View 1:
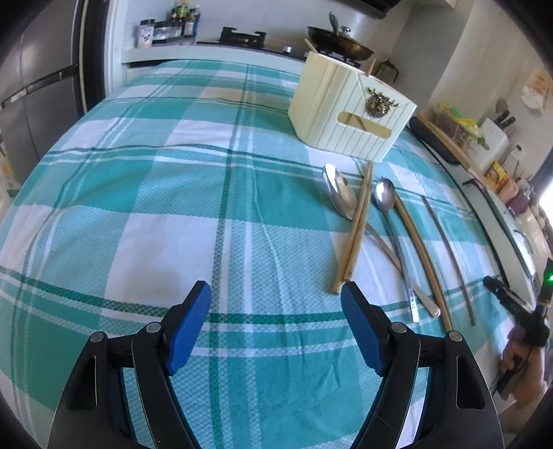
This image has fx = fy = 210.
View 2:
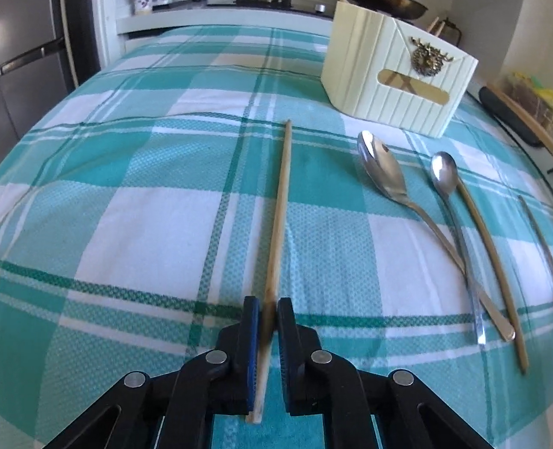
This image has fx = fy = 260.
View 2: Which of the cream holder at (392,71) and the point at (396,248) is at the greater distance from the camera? cream holder at (392,71)
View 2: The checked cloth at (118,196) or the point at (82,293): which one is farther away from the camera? checked cloth at (118,196)
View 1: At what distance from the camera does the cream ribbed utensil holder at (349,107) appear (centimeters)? 22.8
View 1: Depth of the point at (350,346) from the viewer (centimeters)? 13.0
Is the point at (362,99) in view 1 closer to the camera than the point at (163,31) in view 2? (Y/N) Y
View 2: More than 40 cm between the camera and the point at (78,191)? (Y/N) N
